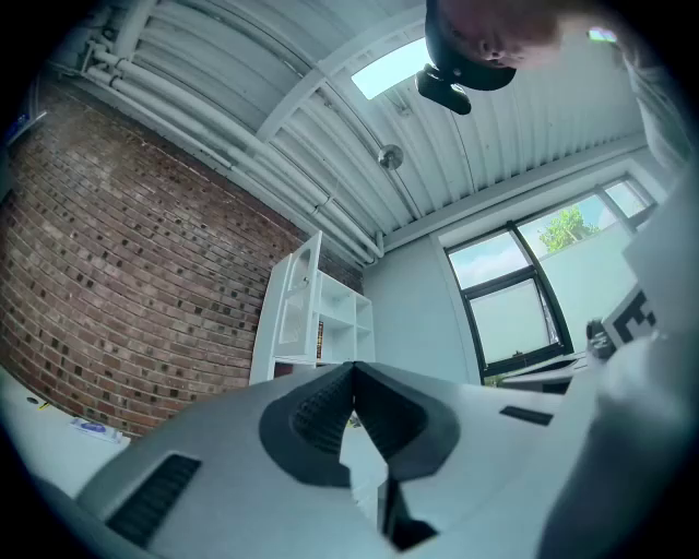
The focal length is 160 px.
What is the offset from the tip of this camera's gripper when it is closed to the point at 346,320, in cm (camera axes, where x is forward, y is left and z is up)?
(129.3, 3.9, -30.2)

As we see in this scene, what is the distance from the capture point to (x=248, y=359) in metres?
0.862

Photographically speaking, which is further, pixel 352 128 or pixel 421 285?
pixel 421 285

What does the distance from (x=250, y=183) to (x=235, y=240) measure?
0.542 metres

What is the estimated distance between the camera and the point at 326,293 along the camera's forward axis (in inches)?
58.13

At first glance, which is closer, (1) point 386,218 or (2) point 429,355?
(2) point 429,355

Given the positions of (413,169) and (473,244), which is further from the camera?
(473,244)

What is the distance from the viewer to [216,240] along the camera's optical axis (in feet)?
3.074

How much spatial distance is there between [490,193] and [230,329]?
8.815ft

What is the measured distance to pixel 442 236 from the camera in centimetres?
177.0

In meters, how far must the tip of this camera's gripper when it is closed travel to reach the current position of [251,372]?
0.996

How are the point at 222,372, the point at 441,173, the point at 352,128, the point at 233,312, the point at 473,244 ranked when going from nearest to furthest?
1. the point at 222,372
2. the point at 233,312
3. the point at 352,128
4. the point at 441,173
5. the point at 473,244

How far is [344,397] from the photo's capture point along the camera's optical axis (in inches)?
3.61

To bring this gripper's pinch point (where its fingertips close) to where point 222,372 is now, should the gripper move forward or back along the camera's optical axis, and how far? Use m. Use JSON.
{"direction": "forward", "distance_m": 0.604}

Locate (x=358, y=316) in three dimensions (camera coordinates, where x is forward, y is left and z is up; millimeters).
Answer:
(1651, -86, -373)

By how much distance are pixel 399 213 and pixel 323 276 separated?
1.312 meters

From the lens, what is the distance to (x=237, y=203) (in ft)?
3.753

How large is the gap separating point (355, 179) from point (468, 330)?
5.990ft

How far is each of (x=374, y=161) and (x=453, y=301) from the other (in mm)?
1573

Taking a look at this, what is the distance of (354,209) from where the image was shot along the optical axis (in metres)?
1.894

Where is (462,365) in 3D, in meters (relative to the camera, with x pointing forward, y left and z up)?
(1.143, -0.949, -0.726)

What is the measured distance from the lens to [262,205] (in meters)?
1.358

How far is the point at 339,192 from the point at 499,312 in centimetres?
215.9

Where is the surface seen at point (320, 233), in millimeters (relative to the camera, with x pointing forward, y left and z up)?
(877, 164, 257)

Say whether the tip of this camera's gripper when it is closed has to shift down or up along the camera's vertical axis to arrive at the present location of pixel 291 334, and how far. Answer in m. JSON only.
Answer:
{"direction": "down", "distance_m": 0.264}

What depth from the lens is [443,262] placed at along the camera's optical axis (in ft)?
5.329

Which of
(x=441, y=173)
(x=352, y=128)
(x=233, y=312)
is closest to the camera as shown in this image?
(x=233, y=312)
